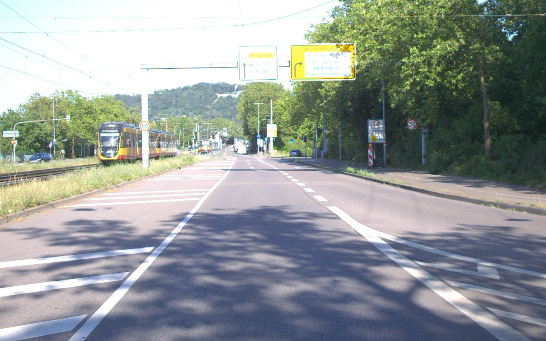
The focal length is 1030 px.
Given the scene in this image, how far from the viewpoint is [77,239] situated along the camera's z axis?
1686 centimetres

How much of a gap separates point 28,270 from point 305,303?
13.6 feet

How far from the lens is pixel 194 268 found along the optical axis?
13.1 meters

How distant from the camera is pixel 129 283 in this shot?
11.6 meters

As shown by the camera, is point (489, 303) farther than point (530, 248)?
No

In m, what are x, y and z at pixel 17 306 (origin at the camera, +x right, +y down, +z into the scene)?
(-2.44, 1.29, 9.81)

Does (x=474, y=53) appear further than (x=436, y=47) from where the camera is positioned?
Yes

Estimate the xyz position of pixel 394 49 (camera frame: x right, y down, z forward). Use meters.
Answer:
(6.48, -6.43, 54.79)

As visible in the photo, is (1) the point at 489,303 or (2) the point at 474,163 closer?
(1) the point at 489,303

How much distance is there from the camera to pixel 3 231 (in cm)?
1815

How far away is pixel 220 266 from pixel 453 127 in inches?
1700

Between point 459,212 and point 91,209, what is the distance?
8.72 m

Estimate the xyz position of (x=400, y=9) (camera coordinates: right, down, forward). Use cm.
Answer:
(686, -865, 5547)

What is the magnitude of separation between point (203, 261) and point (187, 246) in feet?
6.45

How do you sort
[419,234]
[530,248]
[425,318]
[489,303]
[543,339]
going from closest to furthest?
[543,339], [425,318], [489,303], [530,248], [419,234]

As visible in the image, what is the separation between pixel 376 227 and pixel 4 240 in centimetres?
705

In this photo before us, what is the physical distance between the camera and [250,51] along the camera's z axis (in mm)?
57582

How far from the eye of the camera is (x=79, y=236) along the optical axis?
57.4 ft

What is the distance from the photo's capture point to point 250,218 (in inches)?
867

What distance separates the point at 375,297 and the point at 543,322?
75.2 inches

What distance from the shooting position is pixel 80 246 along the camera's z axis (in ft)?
51.6

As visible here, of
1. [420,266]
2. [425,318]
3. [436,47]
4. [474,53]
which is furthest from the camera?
[474,53]

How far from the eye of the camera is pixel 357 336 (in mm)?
8298
